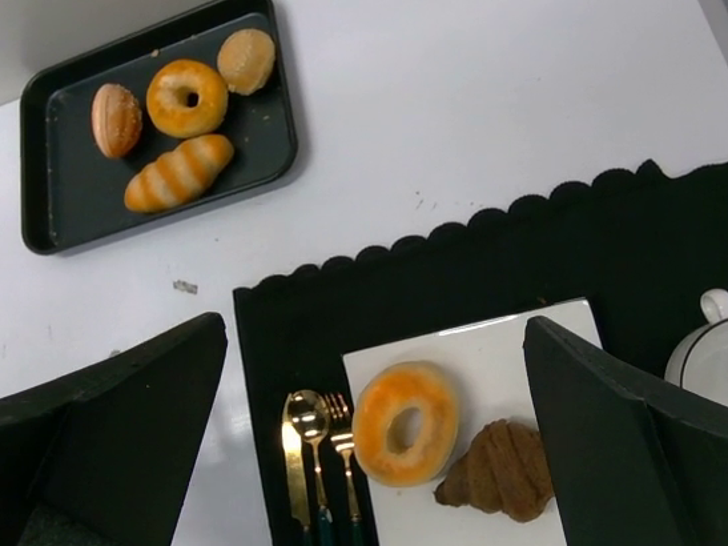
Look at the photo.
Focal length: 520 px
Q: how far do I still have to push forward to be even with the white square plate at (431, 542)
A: 1.3 cm
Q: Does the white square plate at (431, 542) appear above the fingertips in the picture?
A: no
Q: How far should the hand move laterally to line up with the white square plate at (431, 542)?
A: right 3.7 cm
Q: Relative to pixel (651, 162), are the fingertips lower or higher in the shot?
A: lower
